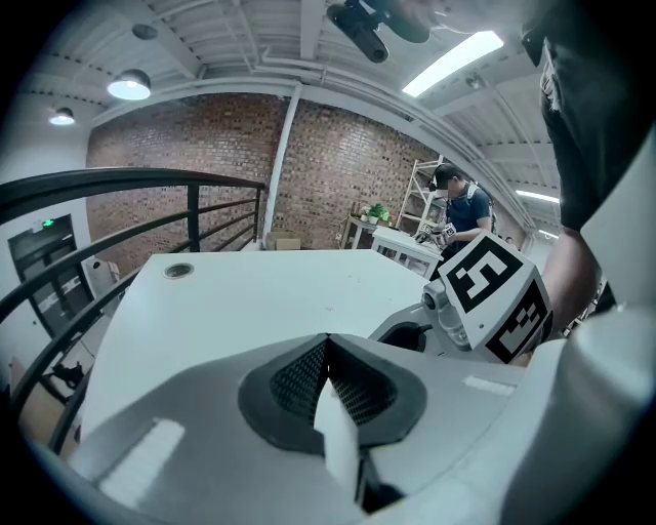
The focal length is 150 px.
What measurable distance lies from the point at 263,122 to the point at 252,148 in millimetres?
415

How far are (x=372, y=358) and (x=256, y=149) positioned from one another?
263.4 cm

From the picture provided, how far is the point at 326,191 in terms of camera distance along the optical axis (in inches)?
88.39

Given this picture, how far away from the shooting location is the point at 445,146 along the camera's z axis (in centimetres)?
208.9

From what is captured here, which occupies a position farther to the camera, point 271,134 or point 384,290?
point 271,134

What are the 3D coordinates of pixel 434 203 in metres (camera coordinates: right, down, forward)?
(1.832, -1.000, 2.335)

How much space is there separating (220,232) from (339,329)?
2736 millimetres

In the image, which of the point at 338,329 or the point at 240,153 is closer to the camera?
the point at 338,329

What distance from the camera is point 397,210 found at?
8.319ft

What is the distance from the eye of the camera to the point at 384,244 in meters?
1.187

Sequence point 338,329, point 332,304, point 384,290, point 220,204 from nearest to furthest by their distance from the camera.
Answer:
point 338,329 → point 332,304 → point 384,290 → point 220,204

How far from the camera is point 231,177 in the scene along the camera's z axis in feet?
3.368

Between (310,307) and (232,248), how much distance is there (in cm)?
247.5

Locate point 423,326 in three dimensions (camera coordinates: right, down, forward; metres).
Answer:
(0.096, 0.068, 0.137)

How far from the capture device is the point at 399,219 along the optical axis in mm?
2552

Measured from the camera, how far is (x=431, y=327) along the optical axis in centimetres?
13.0

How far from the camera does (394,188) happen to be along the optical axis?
2362mm

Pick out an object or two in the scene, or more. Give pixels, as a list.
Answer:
- person [465, 210]
